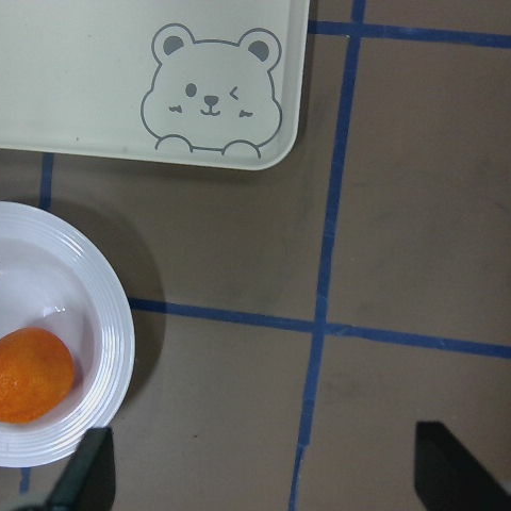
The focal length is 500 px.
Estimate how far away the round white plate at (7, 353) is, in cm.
42.8
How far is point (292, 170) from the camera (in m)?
0.402
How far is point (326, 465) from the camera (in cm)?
42.2
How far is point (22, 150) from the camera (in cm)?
42.6
